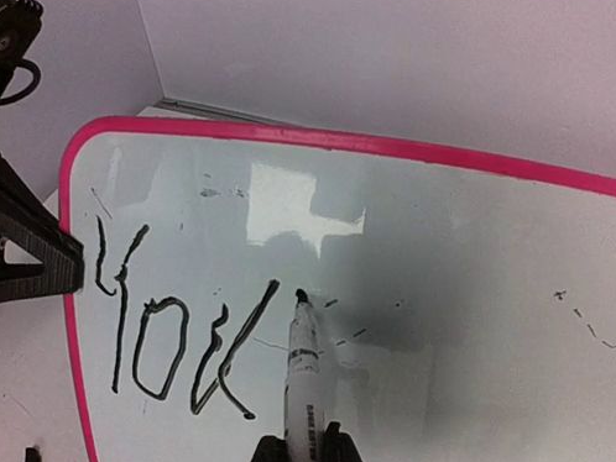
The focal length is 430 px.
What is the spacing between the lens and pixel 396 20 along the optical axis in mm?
439

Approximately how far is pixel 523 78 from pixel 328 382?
1.375 ft

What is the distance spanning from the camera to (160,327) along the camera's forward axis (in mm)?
154

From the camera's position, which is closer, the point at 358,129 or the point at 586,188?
the point at 586,188

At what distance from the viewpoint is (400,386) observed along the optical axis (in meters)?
0.140

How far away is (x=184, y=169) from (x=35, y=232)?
2.66 inches

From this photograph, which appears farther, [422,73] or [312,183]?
[422,73]

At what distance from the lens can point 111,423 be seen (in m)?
0.169

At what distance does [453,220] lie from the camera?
0.415 ft

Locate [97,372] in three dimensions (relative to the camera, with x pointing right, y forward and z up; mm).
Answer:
(-93, 165, -62)

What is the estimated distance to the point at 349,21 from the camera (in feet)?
1.536

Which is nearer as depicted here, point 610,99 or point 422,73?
point 610,99

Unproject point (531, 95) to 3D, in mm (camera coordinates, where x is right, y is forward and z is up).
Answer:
(252, 421, 154)

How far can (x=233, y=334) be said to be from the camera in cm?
14.8

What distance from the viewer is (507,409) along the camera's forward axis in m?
0.133

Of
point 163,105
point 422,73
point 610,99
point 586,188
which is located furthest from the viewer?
point 163,105

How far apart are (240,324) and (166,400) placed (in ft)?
0.173

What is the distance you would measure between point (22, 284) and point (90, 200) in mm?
46

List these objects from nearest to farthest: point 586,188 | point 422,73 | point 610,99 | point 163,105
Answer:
point 586,188, point 610,99, point 422,73, point 163,105

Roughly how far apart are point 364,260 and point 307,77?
1.561 ft

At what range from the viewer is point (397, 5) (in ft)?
1.392

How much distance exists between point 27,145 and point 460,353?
589 mm

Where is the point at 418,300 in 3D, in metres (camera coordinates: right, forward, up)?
(0.036, 0.133, -0.022)
